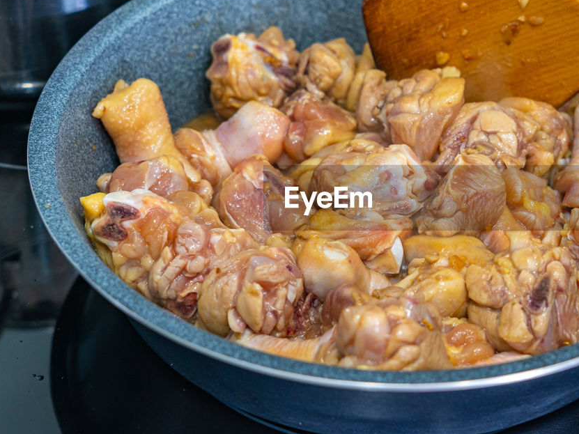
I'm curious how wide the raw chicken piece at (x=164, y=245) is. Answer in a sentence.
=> The real width of the raw chicken piece at (x=164, y=245) is roughly 5.2 cm.
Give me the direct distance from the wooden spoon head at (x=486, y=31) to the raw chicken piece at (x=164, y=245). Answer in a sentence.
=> The actual distance between the wooden spoon head at (x=486, y=31) and the raw chicken piece at (x=164, y=245) is close to 17.1 cm.
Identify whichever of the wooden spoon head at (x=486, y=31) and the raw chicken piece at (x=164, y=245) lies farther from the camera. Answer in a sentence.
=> Of the wooden spoon head at (x=486, y=31) and the raw chicken piece at (x=164, y=245), the camera is farther from the wooden spoon head.
